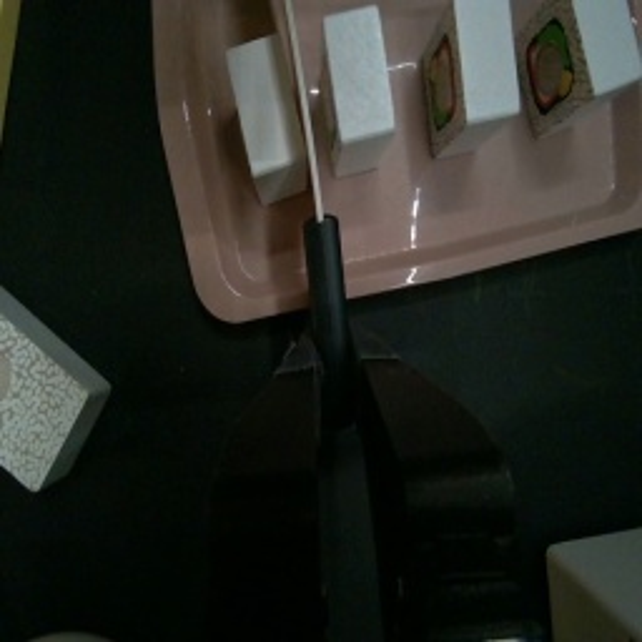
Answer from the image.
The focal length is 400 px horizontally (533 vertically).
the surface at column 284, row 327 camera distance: 18.0 cm.
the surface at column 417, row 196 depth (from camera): 18.3 cm.
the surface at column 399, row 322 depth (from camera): 18.5 cm.
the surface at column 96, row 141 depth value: 17.9 cm.
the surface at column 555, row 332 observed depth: 18.9 cm.
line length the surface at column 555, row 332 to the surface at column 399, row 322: 7.6 cm.
